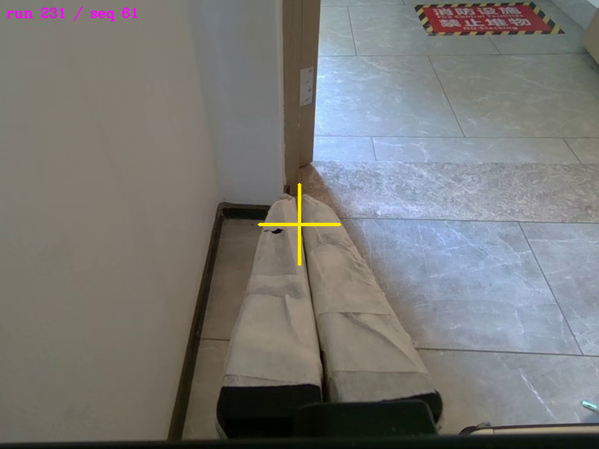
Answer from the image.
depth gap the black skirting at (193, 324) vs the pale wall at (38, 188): 50.2 cm
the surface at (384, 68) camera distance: 171.4 cm
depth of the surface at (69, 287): 35.7 cm
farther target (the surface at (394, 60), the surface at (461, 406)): the surface at (394, 60)
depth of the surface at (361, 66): 172.2 cm
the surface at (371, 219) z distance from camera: 109.3 cm
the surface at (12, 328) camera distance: 28.1 cm
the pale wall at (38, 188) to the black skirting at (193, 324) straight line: 55.4 cm
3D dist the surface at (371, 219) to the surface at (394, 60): 97.4 cm
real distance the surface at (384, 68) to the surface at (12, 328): 169.5 cm
